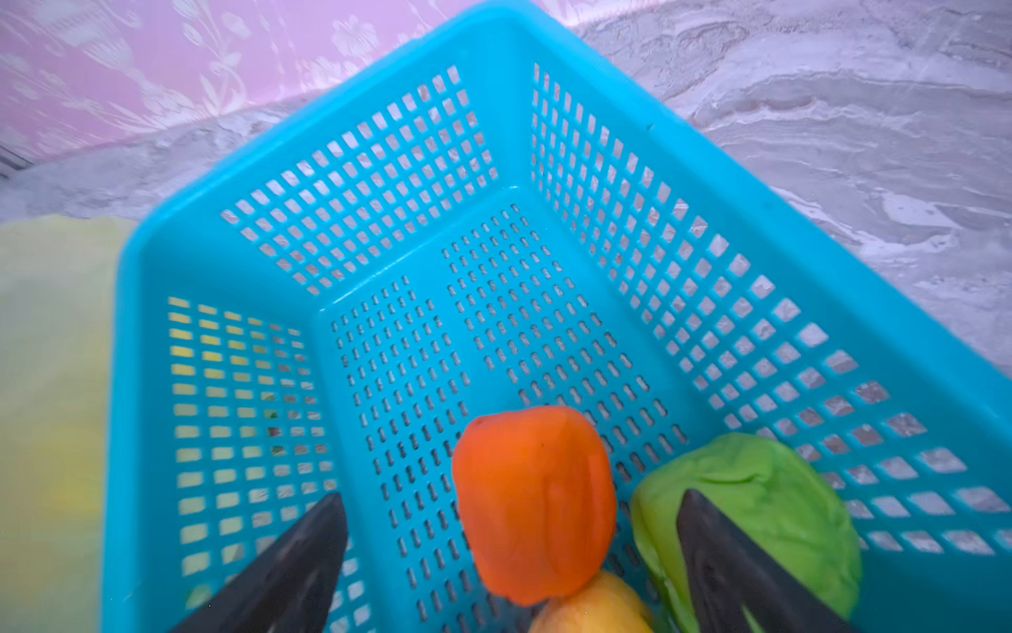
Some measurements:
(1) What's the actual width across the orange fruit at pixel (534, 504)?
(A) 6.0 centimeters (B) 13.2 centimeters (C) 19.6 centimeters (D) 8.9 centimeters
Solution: (A) 6.0 centimeters
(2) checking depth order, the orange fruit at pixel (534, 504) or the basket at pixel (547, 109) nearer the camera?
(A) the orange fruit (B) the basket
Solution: (A) the orange fruit
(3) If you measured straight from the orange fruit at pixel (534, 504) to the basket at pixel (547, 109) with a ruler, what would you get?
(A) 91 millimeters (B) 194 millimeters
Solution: (B) 194 millimeters
